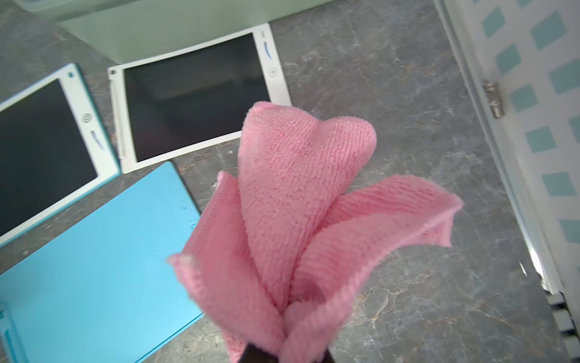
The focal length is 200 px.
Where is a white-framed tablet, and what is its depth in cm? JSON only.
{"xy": [184, 95], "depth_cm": 30.3}
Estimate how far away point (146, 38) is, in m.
0.282
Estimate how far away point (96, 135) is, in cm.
29.7
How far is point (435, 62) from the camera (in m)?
0.307
